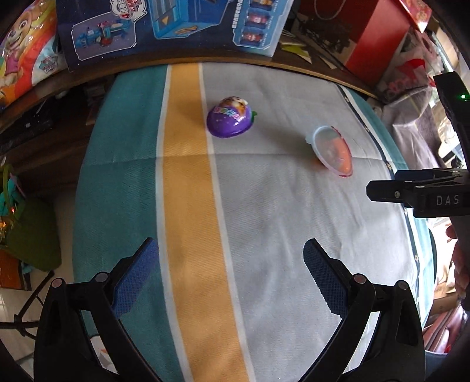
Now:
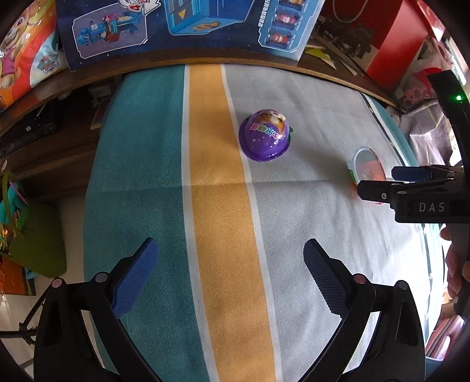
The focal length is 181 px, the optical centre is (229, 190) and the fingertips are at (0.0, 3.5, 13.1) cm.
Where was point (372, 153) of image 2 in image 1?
[335, 130]
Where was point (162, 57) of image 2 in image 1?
[148, 58]
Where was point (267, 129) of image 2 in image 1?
[228, 111]
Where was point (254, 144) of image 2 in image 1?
[217, 124]
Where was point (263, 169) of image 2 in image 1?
[225, 143]
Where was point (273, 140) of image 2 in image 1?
[234, 120]
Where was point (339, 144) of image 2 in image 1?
[304, 125]
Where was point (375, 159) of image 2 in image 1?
[338, 136]
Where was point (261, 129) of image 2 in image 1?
[223, 111]
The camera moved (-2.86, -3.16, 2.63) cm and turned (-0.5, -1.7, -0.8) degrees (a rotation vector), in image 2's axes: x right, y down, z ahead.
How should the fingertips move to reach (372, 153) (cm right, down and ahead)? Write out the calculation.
Same point in image 1: (335, 130)
Lens distortion: too large to triangulate
Depth ≈ 15.1 cm
Right of the camera ≈ 15.9 cm
Down from the camera ≈ -4.2 cm
From the fingertips = (right, down, depth) - fingertips = (15.9, -4.2, 15.1) - (0.0, 3.5, 13.1) = (15.9, -7.7, 2.0) cm
Would closing now pinch that exact spot? no
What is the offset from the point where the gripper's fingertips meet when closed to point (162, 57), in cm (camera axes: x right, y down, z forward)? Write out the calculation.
Same point in image 1: (148, 58)
Lens distortion: too large to triangulate
Depth ≈ 19.7 cm
Right of the camera ≈ -9.9 cm
Down from the camera ≈ -19.5 cm
From the fingertips = (right, down, depth) - fingertips = (-9.9, -19.5, 19.7) - (0.0, 3.5, 13.1) = (-9.9, -23.0, 6.6) cm
Would closing now pinch that exact spot? no
